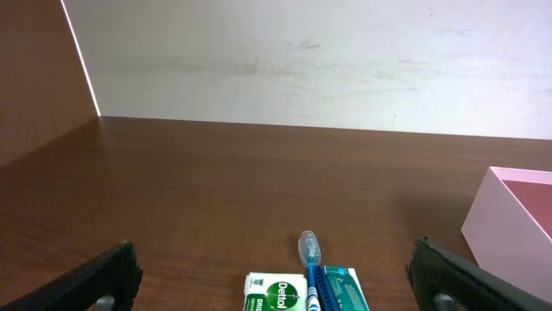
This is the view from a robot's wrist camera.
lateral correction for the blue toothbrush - Right by 3.5 cm
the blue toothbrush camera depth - 29.3 cm
